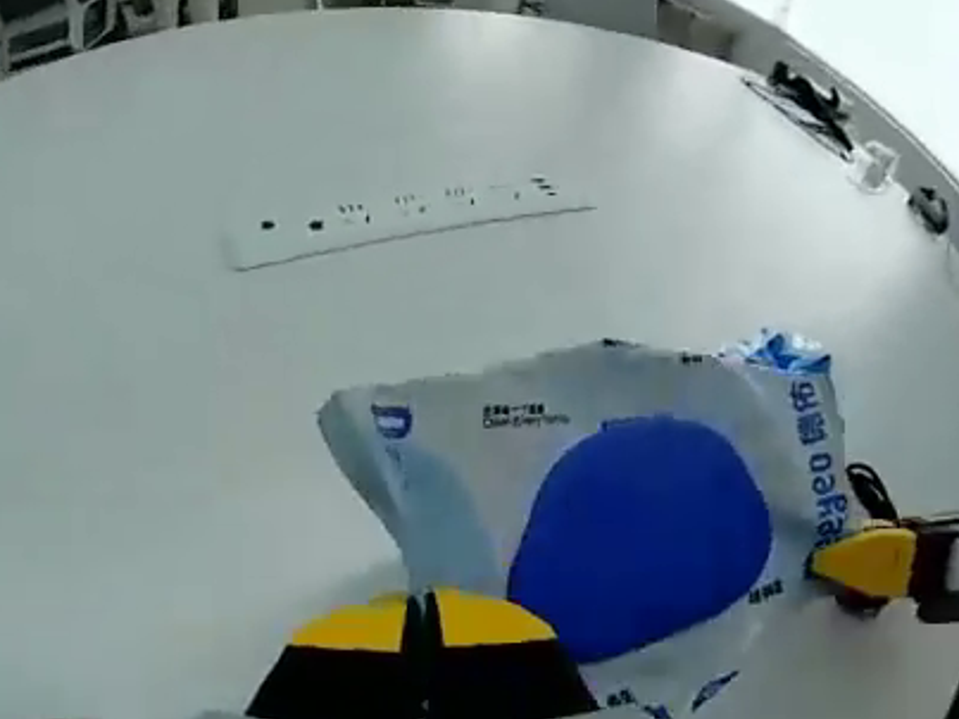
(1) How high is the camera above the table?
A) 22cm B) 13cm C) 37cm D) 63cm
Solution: A) 22cm
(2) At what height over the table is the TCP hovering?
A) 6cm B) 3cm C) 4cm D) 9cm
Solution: D) 9cm
